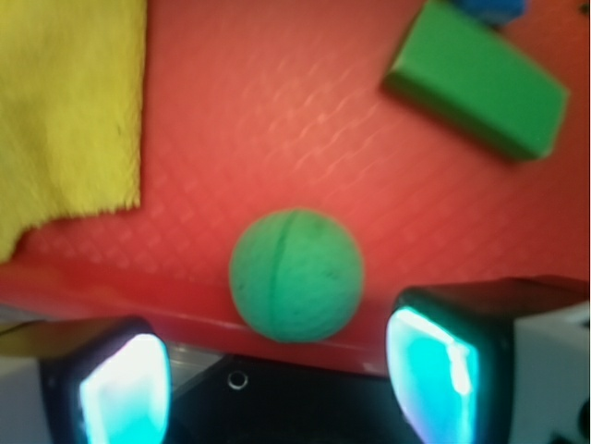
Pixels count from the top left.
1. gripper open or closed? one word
Open
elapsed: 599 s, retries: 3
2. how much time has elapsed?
599 s
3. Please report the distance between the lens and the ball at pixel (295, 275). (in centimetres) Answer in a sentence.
I'd estimate 7.6 centimeters.
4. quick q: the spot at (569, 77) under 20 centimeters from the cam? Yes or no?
yes
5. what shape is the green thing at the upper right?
It's a rectangular block.
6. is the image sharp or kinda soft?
It's soft and a bit blurry overall.
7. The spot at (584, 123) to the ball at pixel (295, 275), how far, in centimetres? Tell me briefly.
13.3 centimeters or so.
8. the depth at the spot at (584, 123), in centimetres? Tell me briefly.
Approximately 10.7 centimeters.
